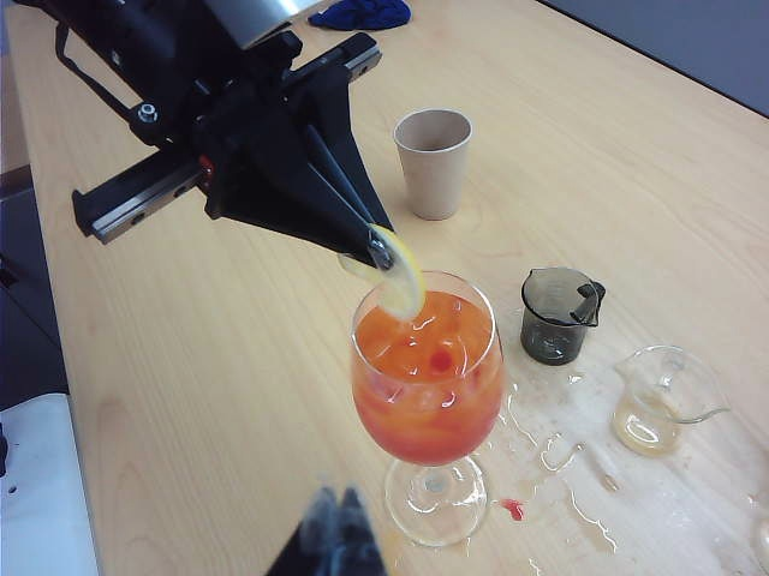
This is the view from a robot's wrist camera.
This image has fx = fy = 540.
<question>Is the separation between the slice located at 403,280 and the tool tip below 3 inches? Reply YES or NO.</question>
<answer>NO</answer>
